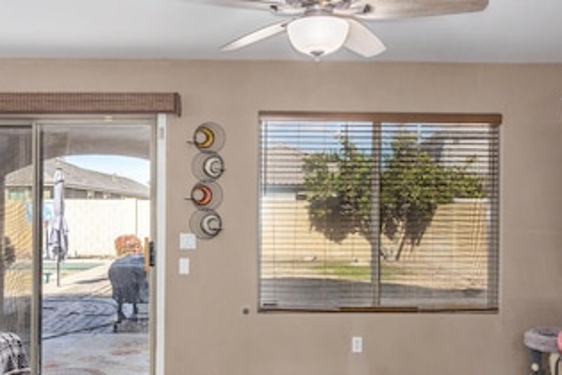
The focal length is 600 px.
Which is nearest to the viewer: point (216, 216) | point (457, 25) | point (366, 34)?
point (366, 34)

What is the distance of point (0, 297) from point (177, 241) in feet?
4.81

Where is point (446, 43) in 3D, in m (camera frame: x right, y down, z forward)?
(1.13, -0.98, 4.23)

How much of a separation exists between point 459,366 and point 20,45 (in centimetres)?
402

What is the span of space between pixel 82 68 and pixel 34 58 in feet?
1.21

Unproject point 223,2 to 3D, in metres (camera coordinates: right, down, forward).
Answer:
(-0.24, -0.77, 2.54)

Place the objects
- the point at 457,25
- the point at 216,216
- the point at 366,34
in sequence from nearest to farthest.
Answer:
the point at 366,34
the point at 457,25
the point at 216,216

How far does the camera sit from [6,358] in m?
3.87

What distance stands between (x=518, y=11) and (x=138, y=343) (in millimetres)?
3552

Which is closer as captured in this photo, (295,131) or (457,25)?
(457,25)

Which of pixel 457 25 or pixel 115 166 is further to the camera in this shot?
pixel 115 166

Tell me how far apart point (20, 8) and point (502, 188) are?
3.62 m

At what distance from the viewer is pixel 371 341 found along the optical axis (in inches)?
181

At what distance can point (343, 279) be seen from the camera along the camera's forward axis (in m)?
4.67

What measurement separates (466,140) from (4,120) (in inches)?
141

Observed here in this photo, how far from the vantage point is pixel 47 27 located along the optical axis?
382 centimetres

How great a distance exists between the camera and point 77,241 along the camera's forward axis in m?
4.64

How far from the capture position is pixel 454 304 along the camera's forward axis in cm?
471

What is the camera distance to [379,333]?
4.60 metres

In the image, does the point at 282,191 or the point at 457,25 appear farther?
the point at 282,191

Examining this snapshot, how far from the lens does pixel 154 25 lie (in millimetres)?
3795

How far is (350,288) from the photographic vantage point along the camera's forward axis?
4.67 m

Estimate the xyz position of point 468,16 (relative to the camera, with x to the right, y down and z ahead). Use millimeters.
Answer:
(1110, -1010, 3672)
